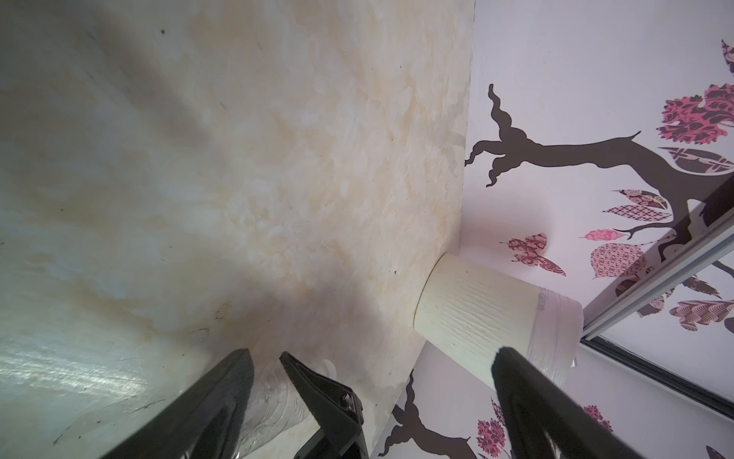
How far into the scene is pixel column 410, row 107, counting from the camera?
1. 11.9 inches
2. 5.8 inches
1
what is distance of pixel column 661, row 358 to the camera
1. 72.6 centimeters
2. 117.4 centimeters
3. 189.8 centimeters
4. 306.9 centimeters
1
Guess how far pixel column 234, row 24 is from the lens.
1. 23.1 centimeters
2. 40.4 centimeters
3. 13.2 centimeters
3
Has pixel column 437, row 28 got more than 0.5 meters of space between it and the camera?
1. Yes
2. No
2
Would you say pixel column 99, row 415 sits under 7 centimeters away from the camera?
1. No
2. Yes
1
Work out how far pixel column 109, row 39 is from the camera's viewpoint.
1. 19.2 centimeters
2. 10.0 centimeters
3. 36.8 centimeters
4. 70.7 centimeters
2
